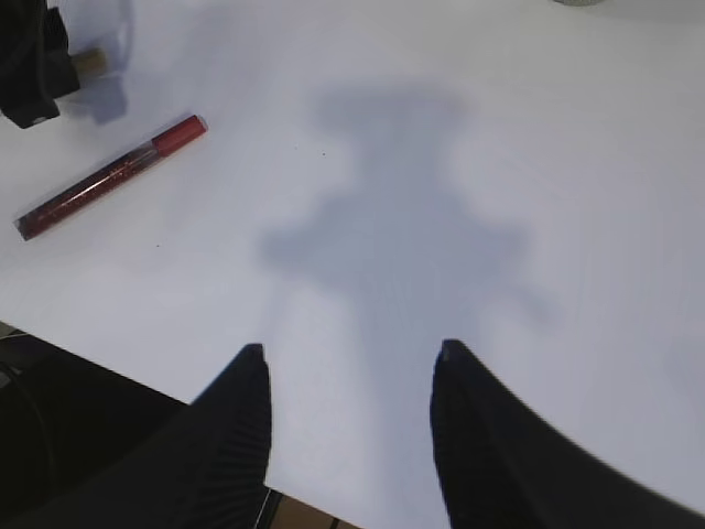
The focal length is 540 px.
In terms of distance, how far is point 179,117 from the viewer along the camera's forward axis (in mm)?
356

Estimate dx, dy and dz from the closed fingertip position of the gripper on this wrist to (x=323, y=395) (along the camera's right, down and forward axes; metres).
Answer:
(-0.018, 0.068, 0.213)

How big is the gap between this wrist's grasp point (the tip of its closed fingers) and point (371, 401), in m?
0.226

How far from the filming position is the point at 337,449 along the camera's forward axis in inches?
13.00

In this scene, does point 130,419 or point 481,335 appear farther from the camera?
point 130,419

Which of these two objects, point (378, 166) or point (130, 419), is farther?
point (130, 419)

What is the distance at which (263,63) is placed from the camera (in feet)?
1.195

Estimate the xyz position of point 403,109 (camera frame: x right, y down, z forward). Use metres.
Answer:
(0.033, -0.090, 0.364)

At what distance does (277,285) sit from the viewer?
0.343 m

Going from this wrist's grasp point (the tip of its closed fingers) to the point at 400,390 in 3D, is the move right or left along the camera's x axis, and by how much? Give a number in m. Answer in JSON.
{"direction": "right", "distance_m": 0.029}

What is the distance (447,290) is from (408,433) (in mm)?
92

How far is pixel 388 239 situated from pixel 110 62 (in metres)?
0.217

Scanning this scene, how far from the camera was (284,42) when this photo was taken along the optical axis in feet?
1.204

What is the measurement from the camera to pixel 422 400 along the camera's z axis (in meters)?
0.336

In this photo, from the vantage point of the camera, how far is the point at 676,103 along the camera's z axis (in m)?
0.374

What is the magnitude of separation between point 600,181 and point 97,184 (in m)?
0.325

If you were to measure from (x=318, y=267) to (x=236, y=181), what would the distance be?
0.078 meters

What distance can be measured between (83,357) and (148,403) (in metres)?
0.164

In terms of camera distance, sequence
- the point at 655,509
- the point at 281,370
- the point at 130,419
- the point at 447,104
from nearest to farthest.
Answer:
the point at 655,509 < the point at 281,370 < the point at 447,104 < the point at 130,419

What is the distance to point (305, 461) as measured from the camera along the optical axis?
328mm

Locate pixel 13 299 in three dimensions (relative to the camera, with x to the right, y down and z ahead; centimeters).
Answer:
(-21.0, 3.4, 33.6)

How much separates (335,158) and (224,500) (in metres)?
0.292

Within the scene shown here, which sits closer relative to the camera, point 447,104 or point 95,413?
point 447,104

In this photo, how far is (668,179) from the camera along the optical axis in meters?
0.366

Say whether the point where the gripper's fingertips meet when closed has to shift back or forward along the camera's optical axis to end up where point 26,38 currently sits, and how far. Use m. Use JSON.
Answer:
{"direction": "forward", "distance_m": 0.120}

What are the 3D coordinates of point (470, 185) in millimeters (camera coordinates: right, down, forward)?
(77, -39, 358)

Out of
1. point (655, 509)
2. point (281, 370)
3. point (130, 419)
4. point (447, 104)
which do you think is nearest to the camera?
point (655, 509)
